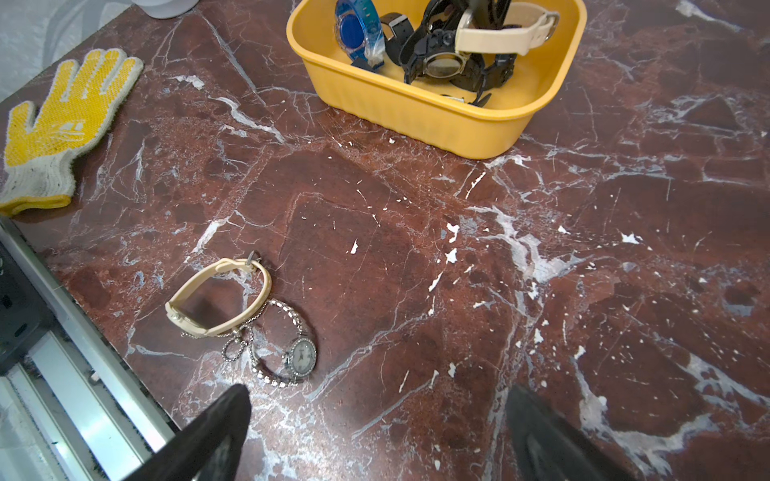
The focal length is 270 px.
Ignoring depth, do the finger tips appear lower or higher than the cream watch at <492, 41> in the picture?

In the picture, the finger tips appear lower than the cream watch at <492, 41>.

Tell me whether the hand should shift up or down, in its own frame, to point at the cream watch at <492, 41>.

For pointing at the cream watch at <492, 41>, the required vertical shift in gripper coordinates is up.

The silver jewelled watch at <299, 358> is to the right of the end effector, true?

No

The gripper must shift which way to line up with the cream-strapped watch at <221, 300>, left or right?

Left!

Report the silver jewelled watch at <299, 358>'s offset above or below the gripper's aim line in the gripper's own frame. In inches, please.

Move the gripper 3 inches down.

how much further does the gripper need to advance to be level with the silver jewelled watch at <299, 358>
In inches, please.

Roughly 3 inches.

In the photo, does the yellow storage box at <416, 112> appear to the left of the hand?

No

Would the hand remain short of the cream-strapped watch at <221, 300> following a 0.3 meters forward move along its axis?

No

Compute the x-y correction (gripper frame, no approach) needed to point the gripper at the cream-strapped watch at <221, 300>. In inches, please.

Move 5 inches left and 2 inches down.

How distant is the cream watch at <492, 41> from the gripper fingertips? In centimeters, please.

About 24 centimeters straight-line.

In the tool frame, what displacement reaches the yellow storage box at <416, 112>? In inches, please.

Shift 1 inch right, 3 inches up and 8 inches forward.

